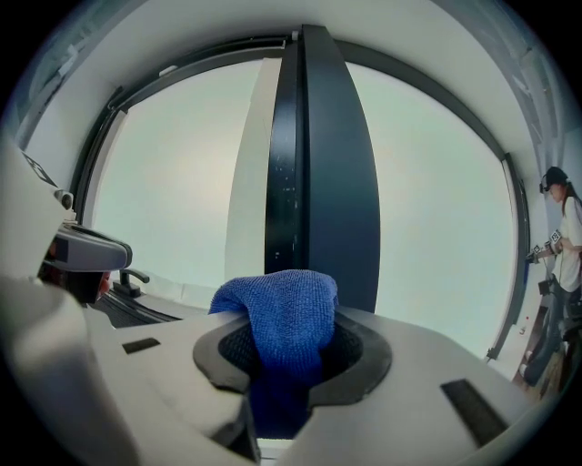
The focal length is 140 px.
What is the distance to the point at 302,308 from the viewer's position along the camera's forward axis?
0.069 m

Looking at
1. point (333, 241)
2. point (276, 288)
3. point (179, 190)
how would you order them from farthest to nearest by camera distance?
point (179, 190)
point (333, 241)
point (276, 288)

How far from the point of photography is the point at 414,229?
25.1 centimetres

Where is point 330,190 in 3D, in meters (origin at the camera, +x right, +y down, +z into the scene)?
(0.039, -0.042, 0.131)

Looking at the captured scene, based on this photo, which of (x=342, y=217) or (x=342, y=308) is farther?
(x=342, y=217)

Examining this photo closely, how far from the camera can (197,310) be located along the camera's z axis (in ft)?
0.718

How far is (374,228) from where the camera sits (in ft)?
0.434

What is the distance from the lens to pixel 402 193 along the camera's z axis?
25.4 centimetres

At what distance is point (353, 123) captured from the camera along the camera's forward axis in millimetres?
137

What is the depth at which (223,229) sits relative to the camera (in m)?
0.241

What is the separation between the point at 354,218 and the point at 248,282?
0.112 m

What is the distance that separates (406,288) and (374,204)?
0.263 meters

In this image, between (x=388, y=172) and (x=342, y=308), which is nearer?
(x=342, y=308)

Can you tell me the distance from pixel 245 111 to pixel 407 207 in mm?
440

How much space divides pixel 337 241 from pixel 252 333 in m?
0.105

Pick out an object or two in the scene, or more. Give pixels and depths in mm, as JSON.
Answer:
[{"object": "bunched blue cloth", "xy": [285, 314], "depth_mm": 69}]

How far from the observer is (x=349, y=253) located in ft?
0.426

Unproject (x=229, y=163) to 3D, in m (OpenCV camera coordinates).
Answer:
(-0.126, -0.142, 0.249)
